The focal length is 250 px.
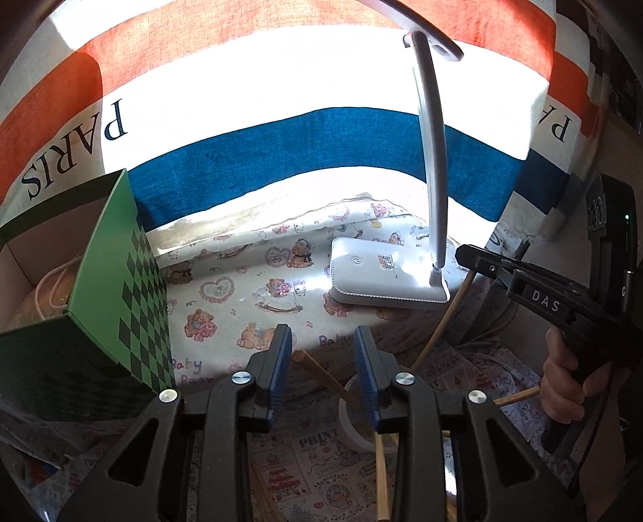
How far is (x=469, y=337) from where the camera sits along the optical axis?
44.2 cm

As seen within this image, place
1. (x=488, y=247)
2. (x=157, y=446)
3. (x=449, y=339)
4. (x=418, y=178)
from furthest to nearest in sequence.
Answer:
(x=449, y=339)
(x=488, y=247)
(x=418, y=178)
(x=157, y=446)

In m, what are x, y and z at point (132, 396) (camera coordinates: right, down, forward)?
(-0.113, 0.077, 0.101)

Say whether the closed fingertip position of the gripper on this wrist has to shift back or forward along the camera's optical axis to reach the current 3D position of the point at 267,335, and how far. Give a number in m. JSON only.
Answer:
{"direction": "forward", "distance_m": 0.074}

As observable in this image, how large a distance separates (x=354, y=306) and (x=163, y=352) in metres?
0.177

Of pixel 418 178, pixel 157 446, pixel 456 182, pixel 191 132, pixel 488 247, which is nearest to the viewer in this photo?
pixel 157 446

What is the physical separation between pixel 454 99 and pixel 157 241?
0.283 m

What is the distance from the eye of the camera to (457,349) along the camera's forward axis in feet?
1.379

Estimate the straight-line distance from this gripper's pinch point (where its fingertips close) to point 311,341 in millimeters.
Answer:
81

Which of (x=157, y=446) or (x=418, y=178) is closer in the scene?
(x=157, y=446)

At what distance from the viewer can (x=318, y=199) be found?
249mm

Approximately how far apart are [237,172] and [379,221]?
0.635 feet

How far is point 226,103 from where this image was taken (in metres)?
0.149

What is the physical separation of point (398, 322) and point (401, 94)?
0.223 metres

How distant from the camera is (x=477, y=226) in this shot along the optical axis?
0.193 metres

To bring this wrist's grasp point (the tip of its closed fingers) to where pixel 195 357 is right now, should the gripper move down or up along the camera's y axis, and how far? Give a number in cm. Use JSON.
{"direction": "down", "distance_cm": 3.9}

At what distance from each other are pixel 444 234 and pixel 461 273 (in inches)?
5.06

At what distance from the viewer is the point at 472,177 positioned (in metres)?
0.168

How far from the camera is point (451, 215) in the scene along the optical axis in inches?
8.08

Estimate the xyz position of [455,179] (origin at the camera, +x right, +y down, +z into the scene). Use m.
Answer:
(0.118, -0.078, 0.182)

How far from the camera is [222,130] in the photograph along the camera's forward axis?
0.537 ft

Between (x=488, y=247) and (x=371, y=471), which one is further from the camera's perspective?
(x=488, y=247)

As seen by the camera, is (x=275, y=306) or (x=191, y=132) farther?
(x=275, y=306)

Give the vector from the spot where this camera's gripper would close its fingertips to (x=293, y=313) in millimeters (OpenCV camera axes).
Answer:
(-25, 7, 94)

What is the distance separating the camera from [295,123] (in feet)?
0.585

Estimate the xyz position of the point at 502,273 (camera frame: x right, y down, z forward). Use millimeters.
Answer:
(130, 3, 141)
